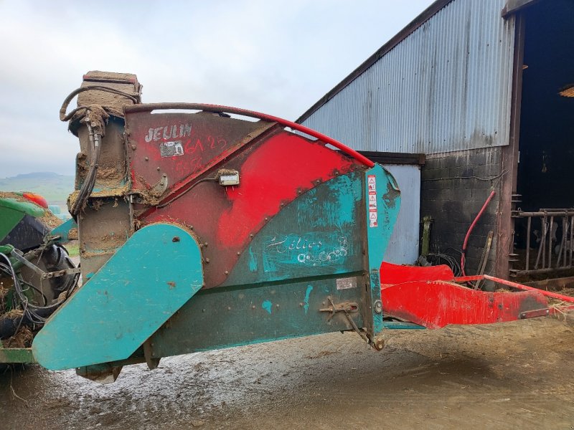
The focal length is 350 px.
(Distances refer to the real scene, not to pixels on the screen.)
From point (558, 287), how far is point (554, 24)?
17.3ft

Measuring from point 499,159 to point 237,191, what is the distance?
4871 mm

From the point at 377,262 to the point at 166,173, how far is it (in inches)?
64.6

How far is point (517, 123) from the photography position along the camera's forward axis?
5.42 meters

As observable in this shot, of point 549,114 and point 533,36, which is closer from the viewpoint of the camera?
point 533,36

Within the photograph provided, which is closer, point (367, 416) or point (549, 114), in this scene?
point (367, 416)

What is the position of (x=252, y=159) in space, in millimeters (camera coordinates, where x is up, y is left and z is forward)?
(385, 236, 2449)

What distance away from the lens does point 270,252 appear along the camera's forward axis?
2475 mm

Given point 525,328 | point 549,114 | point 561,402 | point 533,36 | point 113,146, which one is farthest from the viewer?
point 549,114

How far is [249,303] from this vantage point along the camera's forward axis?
2477mm

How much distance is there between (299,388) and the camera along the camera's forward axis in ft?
10.4

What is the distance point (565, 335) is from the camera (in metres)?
4.31

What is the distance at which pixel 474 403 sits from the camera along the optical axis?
2.84m

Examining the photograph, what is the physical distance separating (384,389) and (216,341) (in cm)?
161

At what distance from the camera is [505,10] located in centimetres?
527

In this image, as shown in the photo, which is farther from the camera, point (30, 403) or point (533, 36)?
point (533, 36)

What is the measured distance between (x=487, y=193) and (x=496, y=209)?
0.31 metres

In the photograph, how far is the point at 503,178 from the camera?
5508mm

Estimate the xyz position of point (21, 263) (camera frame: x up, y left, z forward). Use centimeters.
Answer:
(-43, 234, 311)

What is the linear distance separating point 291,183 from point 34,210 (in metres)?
2.74

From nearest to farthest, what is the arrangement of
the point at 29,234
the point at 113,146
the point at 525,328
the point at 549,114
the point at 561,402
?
the point at 113,146 < the point at 561,402 < the point at 29,234 < the point at 525,328 < the point at 549,114

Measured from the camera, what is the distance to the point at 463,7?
6.08 m

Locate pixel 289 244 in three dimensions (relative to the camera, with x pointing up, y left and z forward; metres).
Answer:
(-0.21, -0.02, 2.51)
